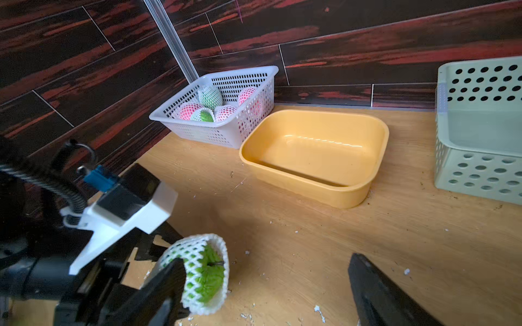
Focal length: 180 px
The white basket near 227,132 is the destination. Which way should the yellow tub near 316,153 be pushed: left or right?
left
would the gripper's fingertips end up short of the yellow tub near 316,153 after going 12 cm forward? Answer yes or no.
yes
